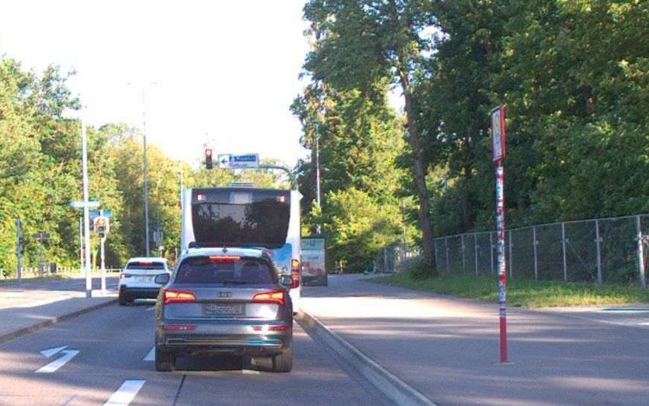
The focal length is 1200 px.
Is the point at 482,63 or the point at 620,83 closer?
the point at 620,83

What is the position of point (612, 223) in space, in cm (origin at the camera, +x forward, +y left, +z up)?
(3750, -882, -63)

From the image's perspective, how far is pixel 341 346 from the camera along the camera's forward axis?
20056 millimetres

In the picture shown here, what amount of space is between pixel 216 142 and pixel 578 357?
120 feet

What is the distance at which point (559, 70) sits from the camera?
44041 millimetres

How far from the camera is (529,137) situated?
165 feet

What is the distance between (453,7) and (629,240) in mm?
18642

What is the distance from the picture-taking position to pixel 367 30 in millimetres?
54788

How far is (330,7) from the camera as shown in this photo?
55564 mm

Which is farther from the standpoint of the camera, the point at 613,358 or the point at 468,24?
the point at 468,24

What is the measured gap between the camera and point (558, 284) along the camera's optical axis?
33.9 metres

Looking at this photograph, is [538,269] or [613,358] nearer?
[613,358]

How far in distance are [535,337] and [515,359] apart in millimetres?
3747

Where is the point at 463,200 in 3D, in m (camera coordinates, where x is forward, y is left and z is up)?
(67.28, -7.72, 0.12)

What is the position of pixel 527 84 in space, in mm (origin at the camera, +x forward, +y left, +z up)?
(43061, -7149, 3980)

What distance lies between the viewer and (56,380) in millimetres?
14921

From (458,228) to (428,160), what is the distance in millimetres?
3927

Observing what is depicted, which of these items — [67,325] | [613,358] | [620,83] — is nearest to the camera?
[613,358]

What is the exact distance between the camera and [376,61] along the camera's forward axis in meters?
54.0

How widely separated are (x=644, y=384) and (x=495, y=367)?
2.56 meters

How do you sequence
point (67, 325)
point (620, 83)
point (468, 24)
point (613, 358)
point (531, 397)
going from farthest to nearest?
point (468, 24) > point (620, 83) > point (67, 325) > point (613, 358) > point (531, 397)

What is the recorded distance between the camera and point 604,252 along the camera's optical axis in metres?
38.0

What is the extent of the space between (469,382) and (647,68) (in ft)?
73.6
